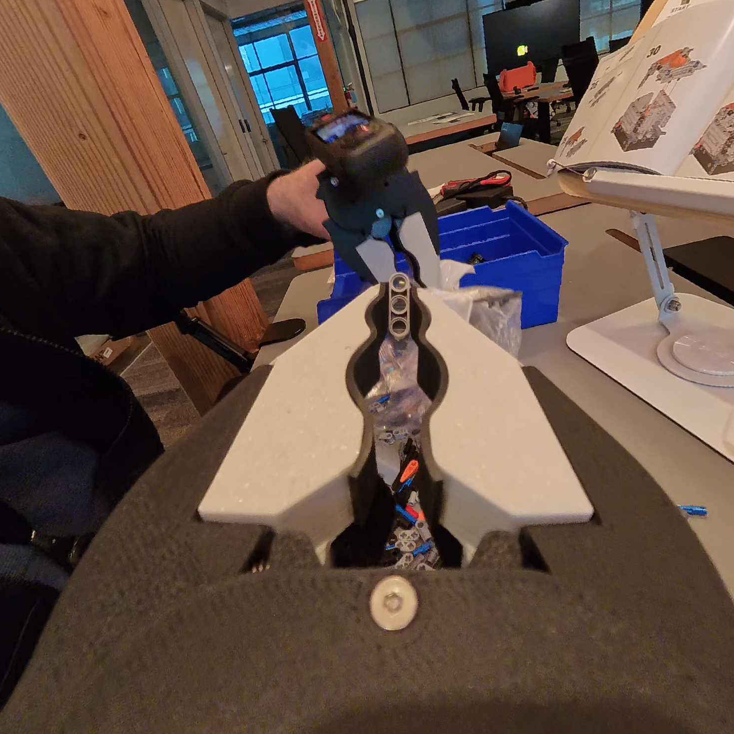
Input: How far is the point at (335, 425) away from the point at (644, 92) in cm?
Output: approximately 38.7 centimetres
Input: Let me know the depth of the point at (526, 492). (in cm)
Output: approximately 6.7 centimetres
Input: Quick check: how far is the point at (578, 474) from the point at (698, 402) in cm?
Output: approximately 34.3 centimetres
Input: Where along the depth axis is the point at (578, 474), counting from the camera in cm?
Output: approximately 6.9 centimetres
